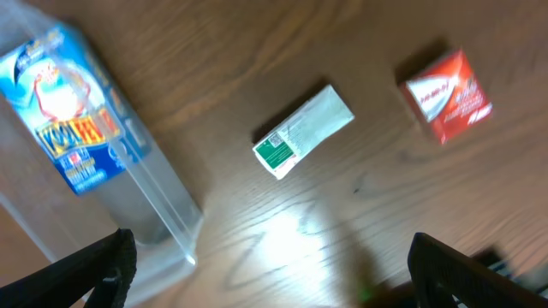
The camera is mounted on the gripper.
Question: From the camera's view, which side of the red packet at (448, 99), right or left, is nearer to the gripper?
A: right B: left
Answer: B: left

Question: Supposing the image were spun a quarter turn four times, would the red packet at (448, 99) lie to the left or right of the green-white packet at (322, 115)?
A: left B: right
Answer: B: right

Question: If the camera image were accidentally flipped horizontally once, which side of the gripper would the green-white packet at (322, 115) be on, right or left?
A: right B: left
Answer: B: left

